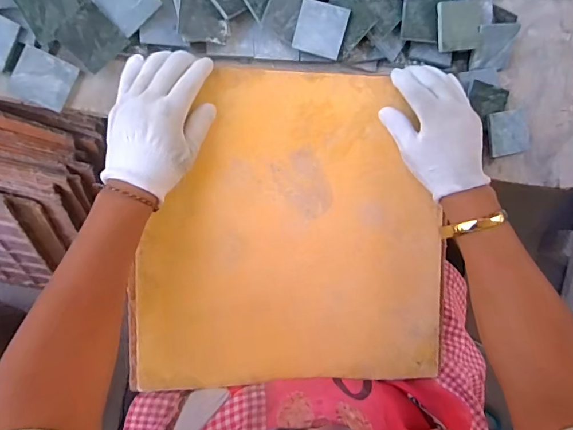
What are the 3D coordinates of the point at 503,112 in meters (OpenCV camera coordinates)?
(0.241, -0.114, 0.439)

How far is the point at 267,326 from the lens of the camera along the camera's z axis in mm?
423

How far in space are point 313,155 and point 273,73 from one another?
3.64 inches

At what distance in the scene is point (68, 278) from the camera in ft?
1.030

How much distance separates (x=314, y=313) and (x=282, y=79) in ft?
0.808

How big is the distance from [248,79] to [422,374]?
0.366m

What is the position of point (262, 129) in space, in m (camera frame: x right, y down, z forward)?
(-0.025, -0.086, 0.403)

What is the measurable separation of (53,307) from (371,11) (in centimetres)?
39.7

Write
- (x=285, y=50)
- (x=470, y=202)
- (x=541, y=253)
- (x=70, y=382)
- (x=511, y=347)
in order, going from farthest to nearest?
(x=541, y=253) > (x=285, y=50) > (x=470, y=202) > (x=511, y=347) > (x=70, y=382)

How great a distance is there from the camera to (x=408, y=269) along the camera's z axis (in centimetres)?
43.6

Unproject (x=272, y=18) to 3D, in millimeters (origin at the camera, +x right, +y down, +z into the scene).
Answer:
(-14, -197, 398)

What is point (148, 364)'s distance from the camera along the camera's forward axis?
0.410 m

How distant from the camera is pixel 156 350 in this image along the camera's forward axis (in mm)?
411

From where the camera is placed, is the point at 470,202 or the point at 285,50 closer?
the point at 470,202

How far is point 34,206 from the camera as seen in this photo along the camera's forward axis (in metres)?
0.578

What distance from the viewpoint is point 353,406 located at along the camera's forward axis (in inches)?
15.29

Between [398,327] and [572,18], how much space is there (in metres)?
0.423

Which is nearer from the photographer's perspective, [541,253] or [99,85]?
[99,85]

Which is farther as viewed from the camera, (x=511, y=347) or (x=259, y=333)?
(x=259, y=333)

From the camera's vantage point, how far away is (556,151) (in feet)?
1.503

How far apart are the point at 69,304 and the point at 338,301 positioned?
0.255 meters

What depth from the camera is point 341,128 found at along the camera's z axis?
41.5cm

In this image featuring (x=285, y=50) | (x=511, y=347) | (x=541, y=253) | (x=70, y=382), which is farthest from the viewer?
(x=541, y=253)
